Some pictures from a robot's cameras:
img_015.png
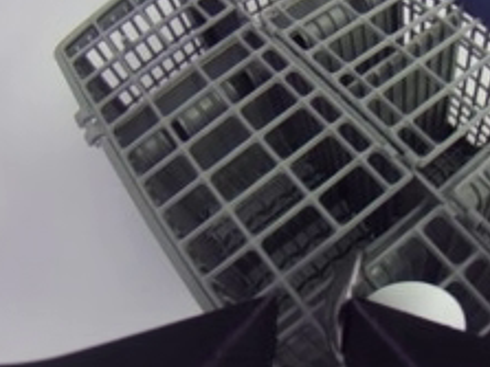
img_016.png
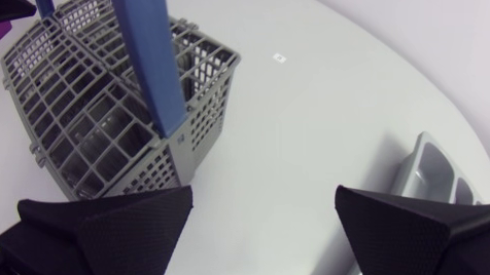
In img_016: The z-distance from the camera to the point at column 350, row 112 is three hundred fifteen millimetres.
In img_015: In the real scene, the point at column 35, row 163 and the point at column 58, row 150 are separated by twenty-one millimetres, point to point.
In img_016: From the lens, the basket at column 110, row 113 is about one hundred twenty-two millimetres away.
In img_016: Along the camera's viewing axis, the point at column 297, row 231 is two hundred twenty-six millimetres out.
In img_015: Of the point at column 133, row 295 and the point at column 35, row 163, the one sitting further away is the point at column 35, row 163.
